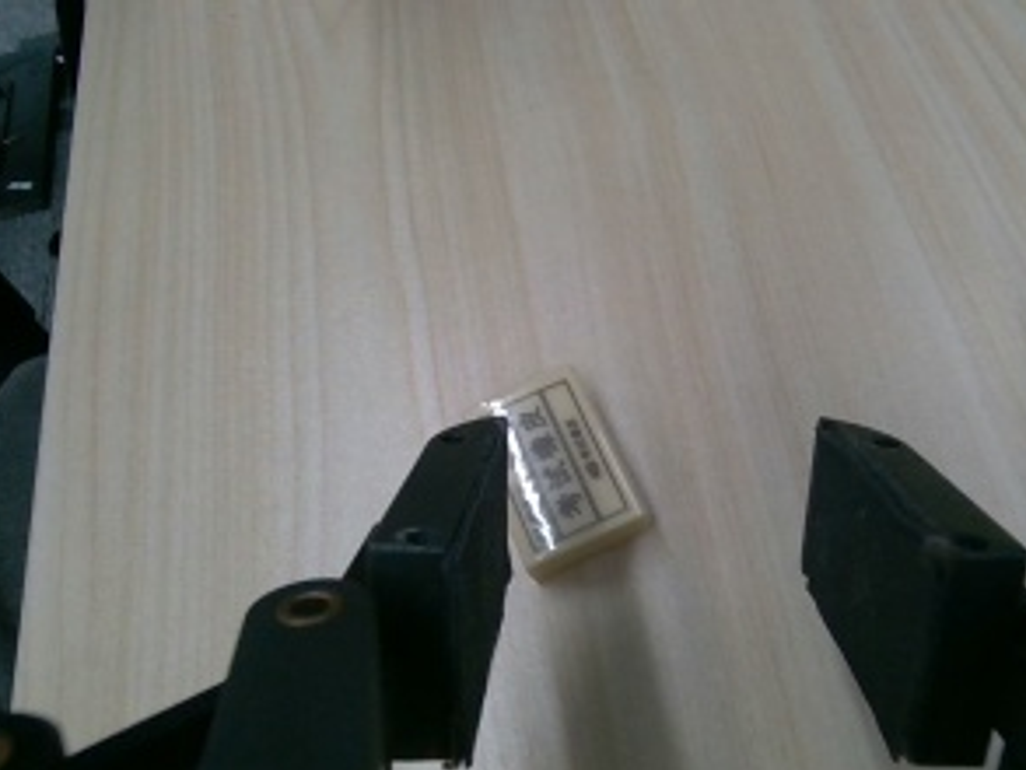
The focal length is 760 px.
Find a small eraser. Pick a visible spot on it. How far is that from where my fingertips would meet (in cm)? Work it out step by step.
Where the fingertips would meet: pixel (644, 464), depth ≈ 11.2 cm
Small eraser: pixel (576, 512), depth ≈ 13.0 cm
Forward = object depth − fingertip depth = 13.0 − 11.2 = 1.8 cm
Right of the fingertips ≈ -1.0 cm
Down from the fingertips ≈ 0.9 cm
Straight-line distance = √(forward² + right² + down²) = √(1.8² + (-1.0)² + 0.9²) = 2.2 cm
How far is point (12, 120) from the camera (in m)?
1.111
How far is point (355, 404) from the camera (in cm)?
15.6
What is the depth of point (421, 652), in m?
0.073
